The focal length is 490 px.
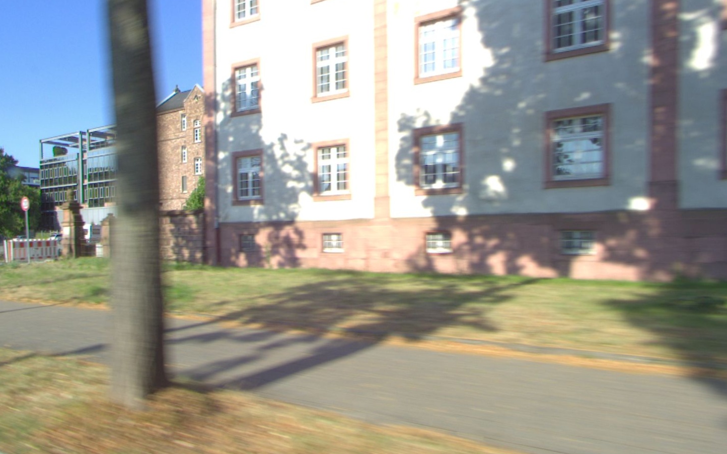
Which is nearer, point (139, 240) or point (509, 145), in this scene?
point (139, 240)

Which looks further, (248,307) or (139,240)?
(248,307)

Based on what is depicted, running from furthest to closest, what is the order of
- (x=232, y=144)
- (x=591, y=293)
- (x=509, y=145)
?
(x=232, y=144)
(x=509, y=145)
(x=591, y=293)

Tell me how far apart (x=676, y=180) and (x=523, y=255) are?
3866 mm

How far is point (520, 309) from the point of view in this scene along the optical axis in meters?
7.93

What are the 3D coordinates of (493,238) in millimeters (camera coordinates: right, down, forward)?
(3669, 326, 14537)

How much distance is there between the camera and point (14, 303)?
9.50m

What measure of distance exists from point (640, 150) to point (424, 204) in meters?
5.71

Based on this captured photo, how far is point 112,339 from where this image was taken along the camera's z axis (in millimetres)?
6343

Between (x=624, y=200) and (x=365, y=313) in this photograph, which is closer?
(x=365, y=313)

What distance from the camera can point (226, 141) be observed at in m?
19.2

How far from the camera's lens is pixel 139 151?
3.56 metres

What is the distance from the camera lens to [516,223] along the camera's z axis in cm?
1427

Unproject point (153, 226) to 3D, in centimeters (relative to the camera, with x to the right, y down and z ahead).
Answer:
(-157, 0, 356)

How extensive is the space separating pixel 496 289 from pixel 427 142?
28.5 feet

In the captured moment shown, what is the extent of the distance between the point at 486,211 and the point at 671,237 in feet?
14.6

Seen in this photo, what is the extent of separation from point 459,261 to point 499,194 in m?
2.20

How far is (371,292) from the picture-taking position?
386 inches

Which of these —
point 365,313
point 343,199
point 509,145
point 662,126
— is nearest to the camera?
point 365,313

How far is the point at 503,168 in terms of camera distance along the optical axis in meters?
14.5

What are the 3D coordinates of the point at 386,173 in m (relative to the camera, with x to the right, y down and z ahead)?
(0.71, -1.65, 16.09)

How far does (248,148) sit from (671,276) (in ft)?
45.6

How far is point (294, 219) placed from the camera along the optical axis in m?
17.7
